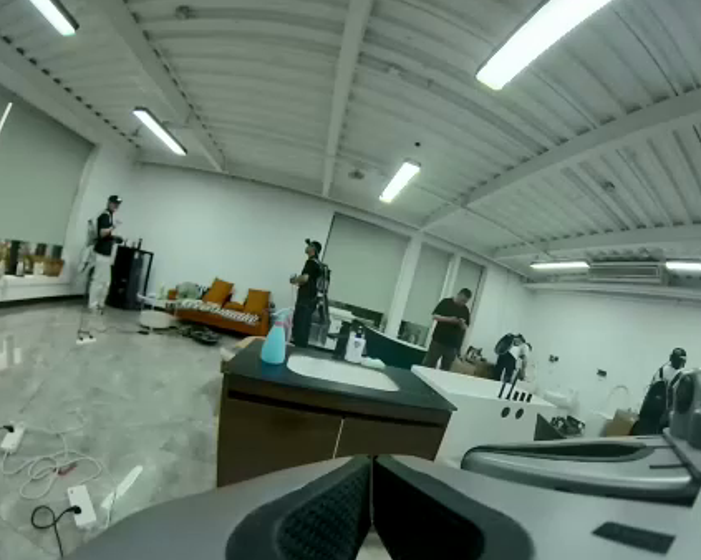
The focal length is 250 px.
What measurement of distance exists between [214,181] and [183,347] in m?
3.052

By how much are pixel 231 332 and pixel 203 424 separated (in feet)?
8.621

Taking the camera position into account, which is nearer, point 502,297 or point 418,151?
point 418,151

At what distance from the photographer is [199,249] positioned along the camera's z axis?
412.8cm

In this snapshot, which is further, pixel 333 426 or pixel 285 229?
pixel 285 229

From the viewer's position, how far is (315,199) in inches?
179.34

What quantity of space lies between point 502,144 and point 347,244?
10.037 feet

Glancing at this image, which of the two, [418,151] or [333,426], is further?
[418,151]

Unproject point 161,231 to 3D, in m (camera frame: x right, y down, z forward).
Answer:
(-3.339, -0.993, 4.008)

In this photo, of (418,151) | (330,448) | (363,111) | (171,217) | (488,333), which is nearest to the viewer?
(330,448)

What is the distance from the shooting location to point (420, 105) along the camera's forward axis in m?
2.043

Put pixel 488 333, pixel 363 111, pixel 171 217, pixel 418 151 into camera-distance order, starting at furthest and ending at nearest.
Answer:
1. pixel 488 333
2. pixel 171 217
3. pixel 418 151
4. pixel 363 111

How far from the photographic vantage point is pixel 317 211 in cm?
454.4

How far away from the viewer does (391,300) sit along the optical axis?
4795mm

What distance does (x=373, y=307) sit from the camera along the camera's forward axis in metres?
4.735

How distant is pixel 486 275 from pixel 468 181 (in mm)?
2653

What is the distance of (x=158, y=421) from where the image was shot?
1.208 metres

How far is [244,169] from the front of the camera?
421.0 cm

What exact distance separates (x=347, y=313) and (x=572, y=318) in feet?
14.458

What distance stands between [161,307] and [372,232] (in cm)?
383.7

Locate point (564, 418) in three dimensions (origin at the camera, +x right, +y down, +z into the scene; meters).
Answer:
(3.336, 1.999, 2.689)

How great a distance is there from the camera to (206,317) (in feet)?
11.683

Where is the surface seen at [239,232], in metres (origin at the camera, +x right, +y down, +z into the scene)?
(-1.917, -0.861, 4.272)
